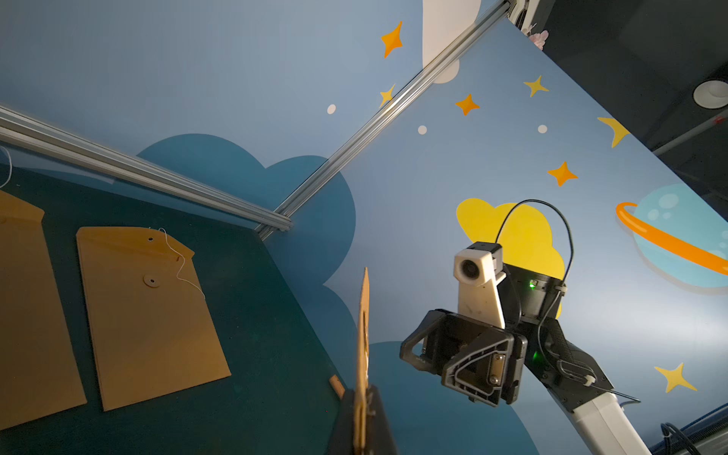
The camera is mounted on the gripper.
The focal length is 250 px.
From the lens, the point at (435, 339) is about 296 mm away.
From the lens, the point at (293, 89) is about 518 mm away.
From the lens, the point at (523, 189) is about 656 mm away.
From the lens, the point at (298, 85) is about 518 mm away.
